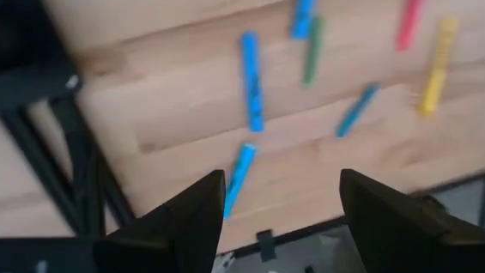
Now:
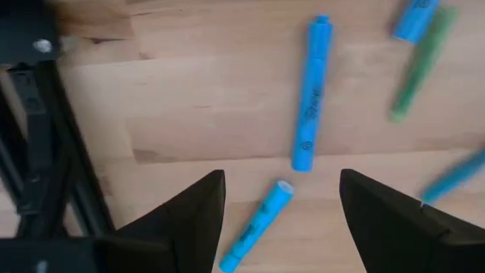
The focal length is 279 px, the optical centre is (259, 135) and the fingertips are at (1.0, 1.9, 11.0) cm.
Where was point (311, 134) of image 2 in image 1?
[258, 106]
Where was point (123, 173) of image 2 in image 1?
[133, 166]
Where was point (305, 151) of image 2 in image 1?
[257, 117]
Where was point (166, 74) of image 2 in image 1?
[155, 87]
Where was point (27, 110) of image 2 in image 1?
[64, 129]
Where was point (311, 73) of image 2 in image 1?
[249, 68]
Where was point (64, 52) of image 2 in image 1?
[82, 85]
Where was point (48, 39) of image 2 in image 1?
[75, 78]
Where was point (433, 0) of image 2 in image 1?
[310, 13]
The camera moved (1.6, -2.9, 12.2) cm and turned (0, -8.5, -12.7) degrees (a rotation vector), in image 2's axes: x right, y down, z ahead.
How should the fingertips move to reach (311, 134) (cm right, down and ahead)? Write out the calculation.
Same point in image 1: (258, 106)
Lens distortion: small
With the camera's turn undone = (258, 106) rotated by (0, 8.5, 12.7) degrees = (306, 111)
Shift in y = 111 - 134 = -23 px
Pixels from centre = 111 - 135 = -24 px
Depth = (focal length * move down - pixels from centre * move ahead) / shift = (279 * (-2.9) - (-24) * 12.2) / (-23) = (-809.1 - (-292.8)) / (-23) = -516.3 / (-23) = 22.4 cm
Right of the camera = (x - centre x) * depth / focal length = (311 - 259) * 22.4 / 279 = 4.2 cm
Down from the camera = (y - centre y) * depth / focal length = (134 - 135) * 22.4 / 279 = -0.1 cm
Offset = (right, down, depth) - fingertips = (4.2, -0.1, 22.4) - (1.0, 1.9, 11.0) = (3.2, -2.0, 11.4) cm
Between the fingers? no
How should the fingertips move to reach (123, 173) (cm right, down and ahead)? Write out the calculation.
Same point in image 1: (133, 166)
Lens distortion: small
With the camera's turn undone = (133, 166) rotated by (0, 8.5, 12.7) degrees = (176, 142)
Shift in x = 176 - 123 = 53 px
Pixels from centre = 176 - 259 = -83 px
Depth = (focal length * move right - pixels from centre * move ahead) / shift = (279 * 1.6 - (-83) * 12.2) / 53 = (446.4 - (-1012.6)) / 53 = 1459 / 53 = 27.5 cm
Right of the camera: about -13.6 cm
Down from the camera: about 3.8 cm
Offset = (right, down, depth) - fingertips = (-13.6, 3.8, 27.5) - (1.0, 1.9, 11.0) = (-14.6, 1.9, 16.5) cm
Between the fingers? no
